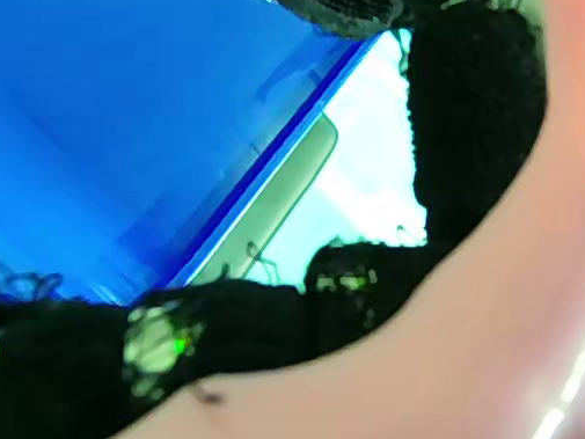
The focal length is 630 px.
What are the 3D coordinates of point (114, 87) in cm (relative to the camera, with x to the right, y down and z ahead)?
(-6.1, -4.7, 23.4)

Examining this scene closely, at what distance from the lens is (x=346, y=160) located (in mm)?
594

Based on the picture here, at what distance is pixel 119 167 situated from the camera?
0.23 metres

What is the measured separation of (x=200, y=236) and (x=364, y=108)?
0.40 metres

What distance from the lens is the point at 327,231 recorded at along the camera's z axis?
567 millimetres

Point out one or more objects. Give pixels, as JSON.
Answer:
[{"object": "pink handle", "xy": [502, 323]}]

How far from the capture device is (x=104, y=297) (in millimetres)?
246

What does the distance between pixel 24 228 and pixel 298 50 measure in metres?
0.12

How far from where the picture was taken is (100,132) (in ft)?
0.76

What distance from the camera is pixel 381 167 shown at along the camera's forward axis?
23.92 inches

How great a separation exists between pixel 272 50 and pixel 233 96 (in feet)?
0.10

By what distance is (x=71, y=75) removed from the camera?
8.96 inches

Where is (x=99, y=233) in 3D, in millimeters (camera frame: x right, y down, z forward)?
(-64, 4, 234)

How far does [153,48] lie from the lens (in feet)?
0.80
